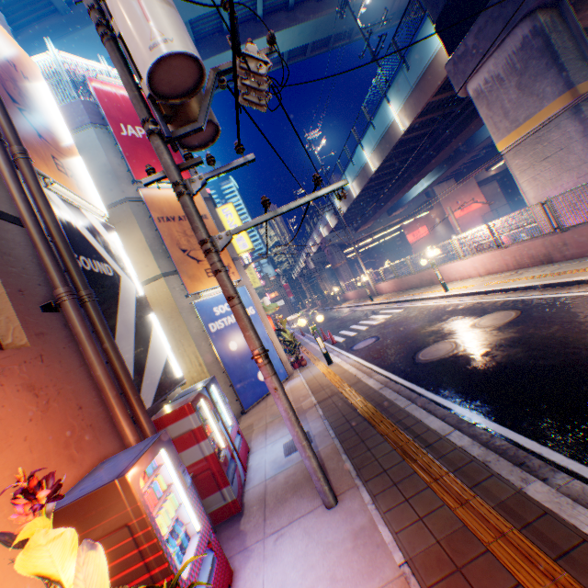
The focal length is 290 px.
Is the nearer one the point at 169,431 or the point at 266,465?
the point at 169,431

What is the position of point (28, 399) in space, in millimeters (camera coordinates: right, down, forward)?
(-2900, 1147, 3205)

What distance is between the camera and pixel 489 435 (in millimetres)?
4375

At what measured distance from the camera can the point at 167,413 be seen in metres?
5.05

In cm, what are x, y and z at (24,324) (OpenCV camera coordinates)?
(-332, 38, 362)

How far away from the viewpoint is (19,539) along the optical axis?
167 cm

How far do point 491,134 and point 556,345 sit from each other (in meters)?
10.5

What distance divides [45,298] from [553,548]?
6.35 meters

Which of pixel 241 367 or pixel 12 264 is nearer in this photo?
pixel 12 264

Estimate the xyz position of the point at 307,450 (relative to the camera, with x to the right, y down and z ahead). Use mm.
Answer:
(189, 2223, 4172)

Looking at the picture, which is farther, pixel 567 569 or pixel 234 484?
pixel 234 484

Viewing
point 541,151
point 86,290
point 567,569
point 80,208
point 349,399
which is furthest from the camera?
point 541,151

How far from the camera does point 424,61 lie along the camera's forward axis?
571 inches

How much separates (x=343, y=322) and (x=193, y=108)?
782 inches

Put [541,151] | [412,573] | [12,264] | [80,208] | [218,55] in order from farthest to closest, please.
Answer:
[218,55] → [541,151] → [80,208] → [12,264] → [412,573]

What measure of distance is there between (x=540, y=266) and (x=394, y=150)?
13674mm

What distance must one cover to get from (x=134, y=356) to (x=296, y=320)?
159ft

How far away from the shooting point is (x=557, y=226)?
9875 mm

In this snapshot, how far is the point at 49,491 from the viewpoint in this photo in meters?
1.73

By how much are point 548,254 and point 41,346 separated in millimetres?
14340

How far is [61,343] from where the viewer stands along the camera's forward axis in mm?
4078

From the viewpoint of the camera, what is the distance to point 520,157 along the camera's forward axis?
38.3ft

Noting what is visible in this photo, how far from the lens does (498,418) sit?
4637mm
